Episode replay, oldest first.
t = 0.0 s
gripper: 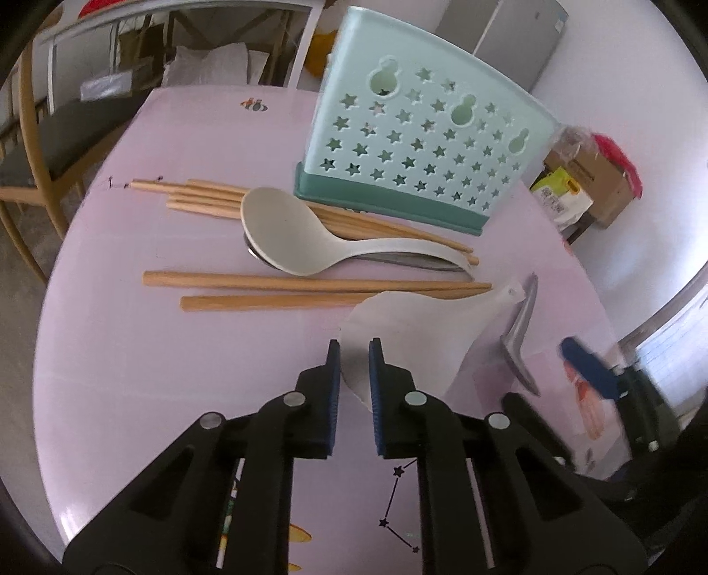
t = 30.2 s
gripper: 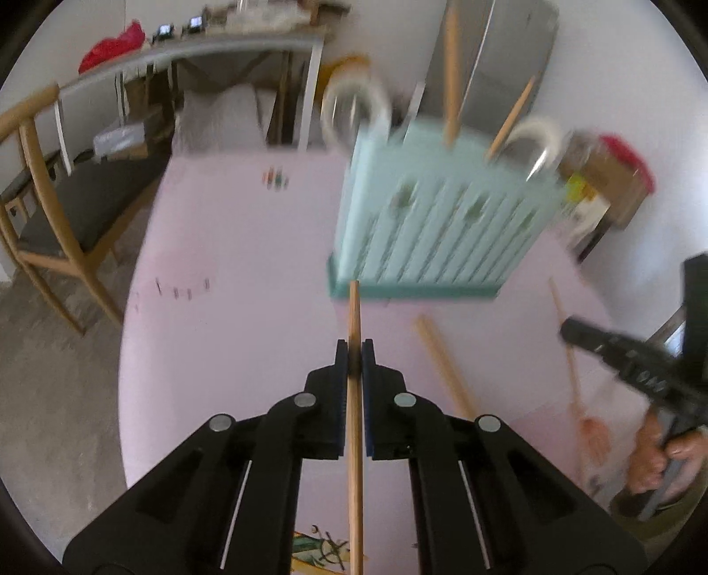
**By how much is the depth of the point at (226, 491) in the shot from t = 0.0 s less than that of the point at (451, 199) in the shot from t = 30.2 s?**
11.3 cm

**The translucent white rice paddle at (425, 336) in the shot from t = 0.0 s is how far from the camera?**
14.7 cm

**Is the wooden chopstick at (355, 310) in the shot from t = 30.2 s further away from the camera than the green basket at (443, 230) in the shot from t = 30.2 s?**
no

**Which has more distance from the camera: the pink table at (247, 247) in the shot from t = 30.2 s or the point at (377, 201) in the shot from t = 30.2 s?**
the pink table at (247, 247) in the shot from t = 30.2 s

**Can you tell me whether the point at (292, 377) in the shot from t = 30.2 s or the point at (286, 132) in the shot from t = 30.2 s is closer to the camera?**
the point at (292, 377) in the shot from t = 30.2 s

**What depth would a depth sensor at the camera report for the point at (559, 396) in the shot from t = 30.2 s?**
20.1 cm

